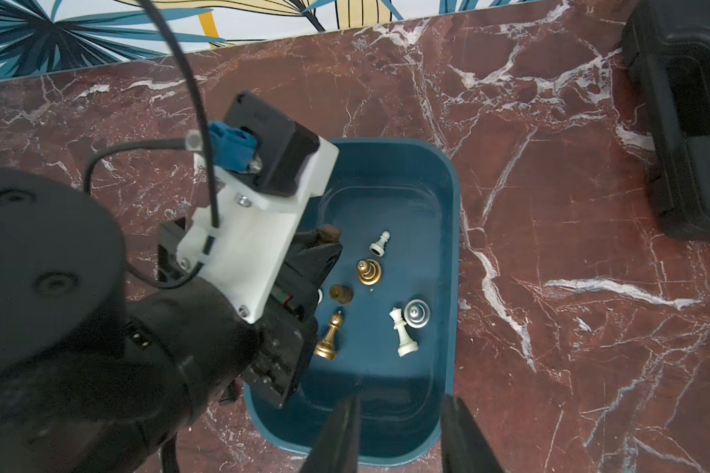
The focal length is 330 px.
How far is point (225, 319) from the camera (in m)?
0.155
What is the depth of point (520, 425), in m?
0.283
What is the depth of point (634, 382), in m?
0.280
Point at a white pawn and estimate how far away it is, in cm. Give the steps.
Location: (407, 346)
Opposite edges: (392, 310), (409, 352)
Size in the image = √((409 - 392)² + (352 - 310)²) = 45 px
Physical size ≈ 4.0 cm
Distance from the camera = focal length × physical size / size in the image = 330 × 4.0 / 45 = 29.3 cm
